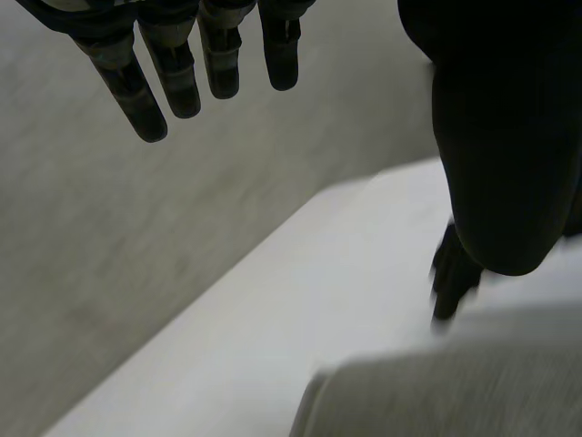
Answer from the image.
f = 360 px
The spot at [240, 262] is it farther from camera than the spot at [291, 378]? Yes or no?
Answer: Yes
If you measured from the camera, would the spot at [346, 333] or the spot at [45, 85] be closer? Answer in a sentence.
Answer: Of the two, the spot at [346, 333] and the spot at [45, 85], the one nearest the camera is the spot at [346, 333].
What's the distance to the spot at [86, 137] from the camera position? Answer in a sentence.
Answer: The camera's distance to the spot at [86, 137] comes out to 0.587m.
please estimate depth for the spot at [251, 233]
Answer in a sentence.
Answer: The distance between the lens and the spot at [251, 233] is 0.798m.
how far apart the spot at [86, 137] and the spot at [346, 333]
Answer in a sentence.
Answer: The 3D distance between the spot at [86, 137] and the spot at [346, 333] comes to 0.518m.
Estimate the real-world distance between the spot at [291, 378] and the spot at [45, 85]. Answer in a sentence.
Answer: The vector from the spot at [291, 378] to the spot at [45, 85] has a length of 0.570m.
